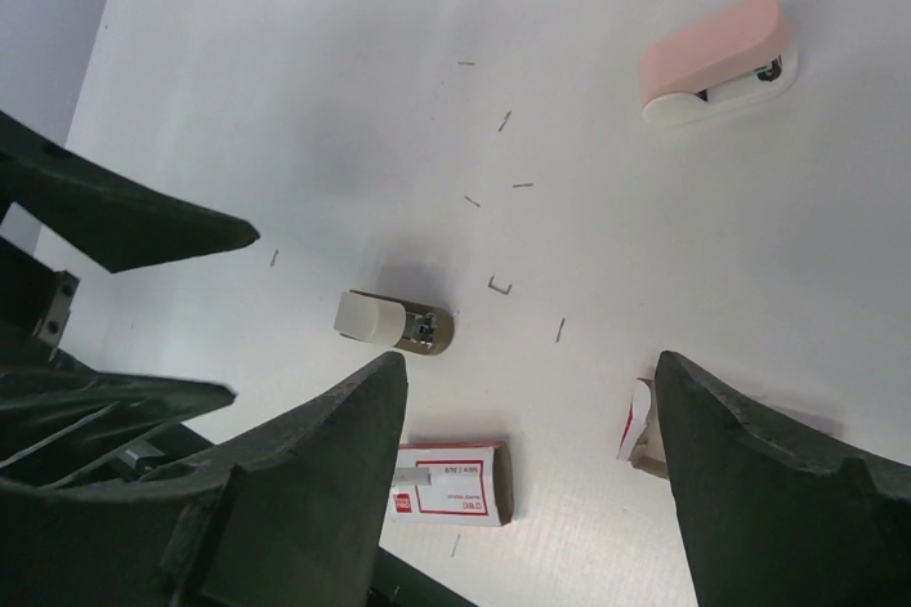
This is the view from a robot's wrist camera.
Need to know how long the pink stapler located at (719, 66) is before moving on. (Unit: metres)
0.060m
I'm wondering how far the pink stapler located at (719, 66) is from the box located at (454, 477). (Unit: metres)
0.217m
